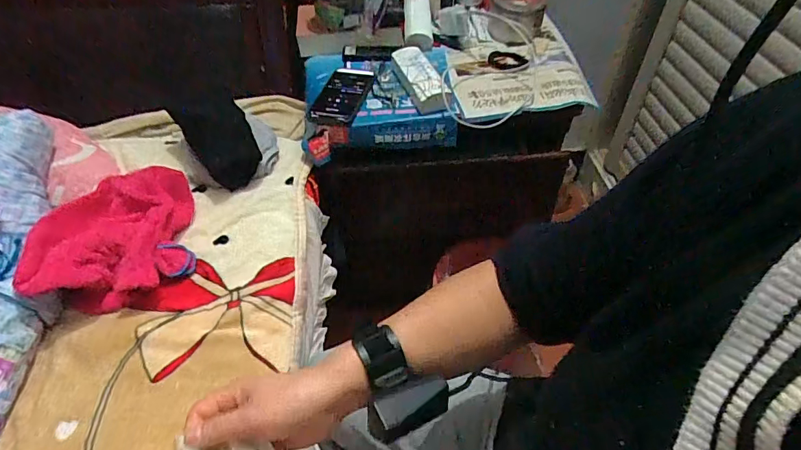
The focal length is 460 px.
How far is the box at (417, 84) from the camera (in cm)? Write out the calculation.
Endpoints: (401, 48), (440, 110)
Physical size ≈ 12.6 cm
Size in pixels = √((440 − 401)² + (110 − 48)²) = 73 px
Depth = focal length × physical size ÷ size in pixels = 460 × 12.6 ÷ 73 = 79.4 cm
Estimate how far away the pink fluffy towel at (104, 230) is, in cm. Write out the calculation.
Endpoints: (13, 288), (193, 198)
Physical size ≈ 28.3 cm
Size in pixels = √((193 − 13)² + (288 − 198)²) = 201 px
Depth = focal length × physical size ÷ size in pixels = 460 × 28.3 ÷ 201 = 64.8 cm
